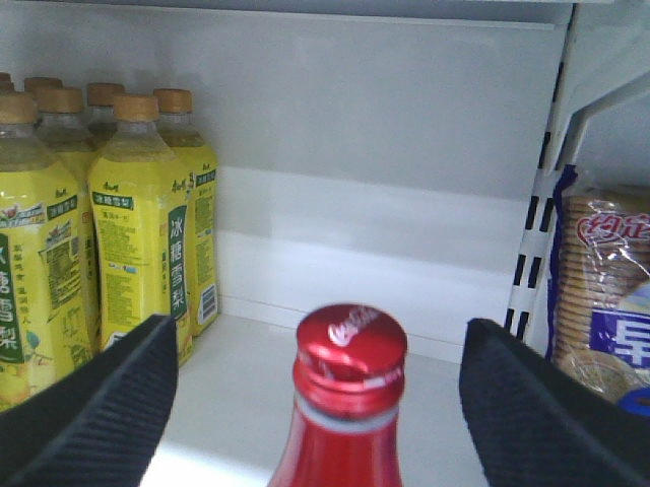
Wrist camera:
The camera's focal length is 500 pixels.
[INFO] the yellow label near (140, 198) left or right of hand: left
[INFO] the yellow label near (140, 198) approach-axis distance ahead of gripper: 230 mm
